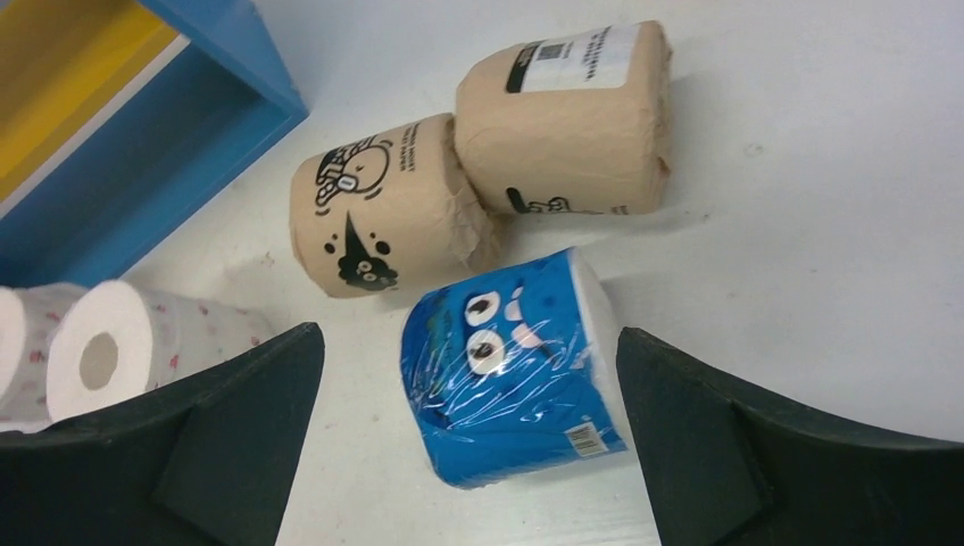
> Compared with the white roll at pixel (x=139, y=338), is the sticker label at pixel (x=580, y=61) on the right or the left in the picture?
Right
> In the image, going from the white roll at pixel (x=139, y=338) to the sticker label at pixel (x=580, y=61), is the direction up or down?
Up
> Would the fingertips go beyond being level with the sticker label at pixel (x=580, y=61) if the gripper moved 40 cm the way it points? Answer yes or no.
Yes
